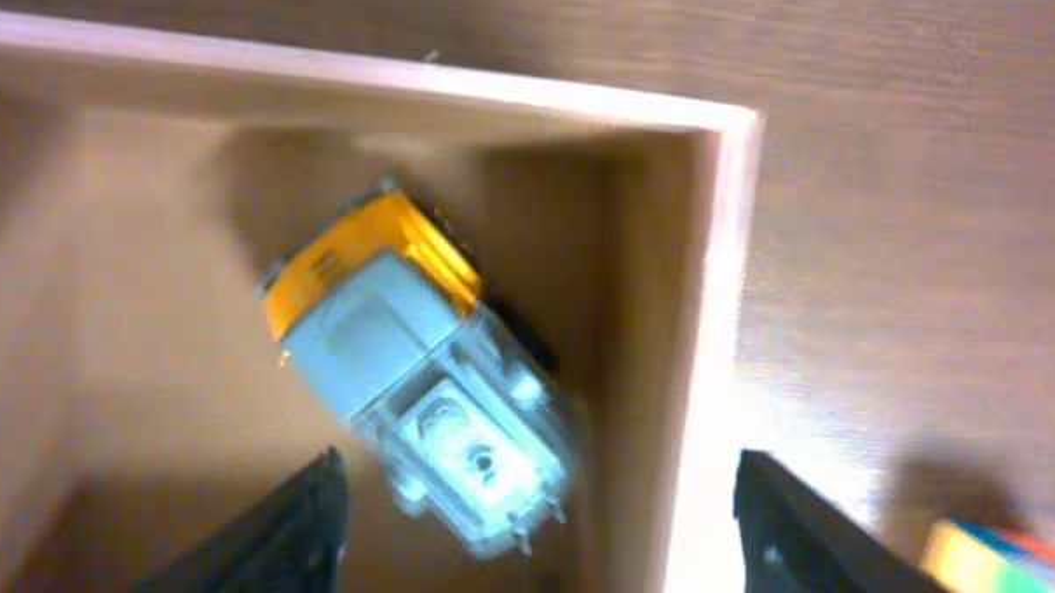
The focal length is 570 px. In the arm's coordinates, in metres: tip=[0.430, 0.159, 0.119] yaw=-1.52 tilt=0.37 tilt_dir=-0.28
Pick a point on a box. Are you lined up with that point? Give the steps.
Box: pixel (176, 147)
Spot straight below the gripper: (503, 401)
Offset right in the image: about -0.109 m
Offset up in the image: about 0.072 m
Image right, in the arm's axes = (cos(yaw), sin(yaw)) = (cos(-1.52), sin(-1.52)) = (0.051, -0.999)
Image up, in the arm's axes = (-sin(yaw), cos(yaw)) = (0.999, 0.051)
Move = offset right * image right + offset up * image up = -0.109 * (0.051, -0.999) + 0.072 * (0.999, 0.051) = (0.066, 0.113) m
New position = tip + move = (0.430, 0.159) + (0.066, 0.113) = (0.496, 0.272) m
Length of the move = sqrt(0.066^2 + 0.113^2) = 0.131 m
Lined up (within 0.02 m)? 0.131 >= 0.02, so no
